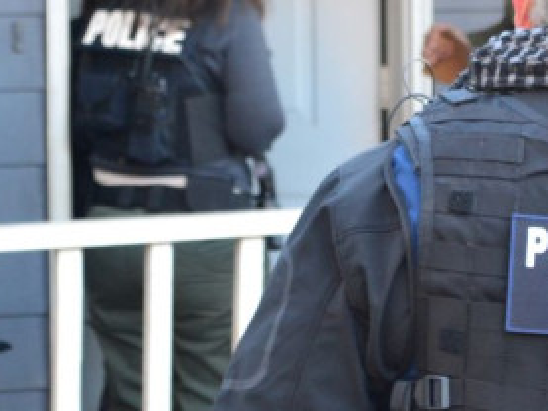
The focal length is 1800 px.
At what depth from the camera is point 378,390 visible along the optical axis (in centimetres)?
175

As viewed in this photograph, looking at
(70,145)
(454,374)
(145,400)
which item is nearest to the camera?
(454,374)

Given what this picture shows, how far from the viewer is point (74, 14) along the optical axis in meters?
5.20

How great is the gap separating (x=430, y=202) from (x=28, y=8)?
3.23 meters

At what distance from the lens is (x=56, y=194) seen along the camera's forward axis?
4819 mm

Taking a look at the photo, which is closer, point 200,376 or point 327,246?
point 327,246

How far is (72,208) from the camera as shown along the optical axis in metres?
4.88

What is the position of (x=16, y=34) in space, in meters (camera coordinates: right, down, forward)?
(-0.68, -0.46, 4.77)

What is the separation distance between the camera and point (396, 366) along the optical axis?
1729 millimetres

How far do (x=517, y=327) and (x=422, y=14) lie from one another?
11.3 feet

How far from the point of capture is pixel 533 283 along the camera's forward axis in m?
1.66

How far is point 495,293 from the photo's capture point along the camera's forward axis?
1673 mm

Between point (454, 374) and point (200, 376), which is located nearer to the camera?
point (454, 374)

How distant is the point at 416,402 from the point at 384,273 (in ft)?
0.41

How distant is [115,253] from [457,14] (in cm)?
151

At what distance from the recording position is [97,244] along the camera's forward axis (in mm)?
3131

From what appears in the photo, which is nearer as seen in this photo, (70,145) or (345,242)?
(345,242)

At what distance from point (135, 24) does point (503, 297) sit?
2564mm

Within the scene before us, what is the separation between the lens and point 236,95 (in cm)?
410

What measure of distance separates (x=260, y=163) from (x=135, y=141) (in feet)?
1.10

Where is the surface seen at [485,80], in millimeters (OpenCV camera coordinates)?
(205, -122, 1738)

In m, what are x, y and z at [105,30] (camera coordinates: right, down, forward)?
(-0.39, -0.41, 4.18)

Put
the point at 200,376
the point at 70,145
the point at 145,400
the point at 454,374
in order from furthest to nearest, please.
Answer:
1. the point at 70,145
2. the point at 200,376
3. the point at 145,400
4. the point at 454,374
